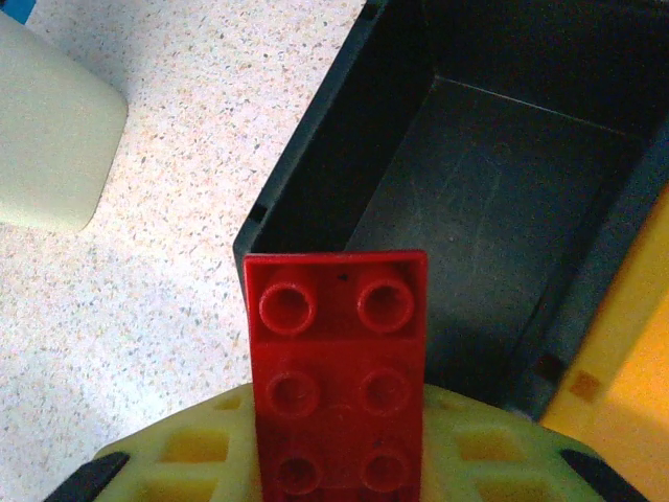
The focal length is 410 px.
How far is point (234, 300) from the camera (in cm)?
24.9
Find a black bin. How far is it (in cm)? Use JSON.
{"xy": [502, 178], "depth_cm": 20.2}
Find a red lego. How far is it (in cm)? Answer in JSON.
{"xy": [337, 366], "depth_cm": 7.2}
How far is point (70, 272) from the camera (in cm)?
30.4
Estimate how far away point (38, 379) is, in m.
0.296
